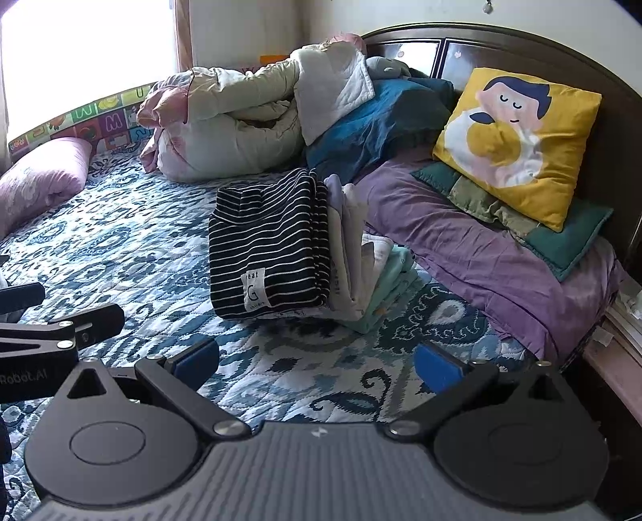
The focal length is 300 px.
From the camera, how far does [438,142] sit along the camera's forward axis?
662 mm

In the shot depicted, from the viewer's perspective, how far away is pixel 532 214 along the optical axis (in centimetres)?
47.7

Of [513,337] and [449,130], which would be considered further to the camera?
[449,130]

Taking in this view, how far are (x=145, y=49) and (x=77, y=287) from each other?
5.455ft

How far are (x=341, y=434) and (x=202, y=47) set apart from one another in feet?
6.810

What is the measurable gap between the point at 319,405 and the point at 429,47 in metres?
1.107

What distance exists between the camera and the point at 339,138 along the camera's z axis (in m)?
0.812

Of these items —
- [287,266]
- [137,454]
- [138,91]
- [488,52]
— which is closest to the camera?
[137,454]

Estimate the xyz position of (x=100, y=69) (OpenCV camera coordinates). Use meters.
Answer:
(-1.334, -1.241, 1.136)

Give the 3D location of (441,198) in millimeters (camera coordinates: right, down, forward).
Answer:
(280, -168, 630)

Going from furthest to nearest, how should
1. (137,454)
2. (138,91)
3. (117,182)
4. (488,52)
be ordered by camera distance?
(138,91), (117,182), (488,52), (137,454)

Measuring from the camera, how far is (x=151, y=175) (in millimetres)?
1120

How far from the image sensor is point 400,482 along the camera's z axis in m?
0.042

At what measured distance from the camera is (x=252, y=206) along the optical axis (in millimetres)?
430

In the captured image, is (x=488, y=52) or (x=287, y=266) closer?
(x=287, y=266)

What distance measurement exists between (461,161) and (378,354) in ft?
1.570

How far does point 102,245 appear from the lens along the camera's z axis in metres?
0.674

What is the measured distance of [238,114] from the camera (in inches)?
32.89

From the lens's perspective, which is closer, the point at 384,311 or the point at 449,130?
the point at 384,311

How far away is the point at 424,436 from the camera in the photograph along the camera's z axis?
0.054 meters

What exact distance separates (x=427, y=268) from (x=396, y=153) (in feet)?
1.104

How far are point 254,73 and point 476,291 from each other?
2.898 feet

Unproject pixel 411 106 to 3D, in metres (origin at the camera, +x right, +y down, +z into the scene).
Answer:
(0.243, -0.439, 0.676)
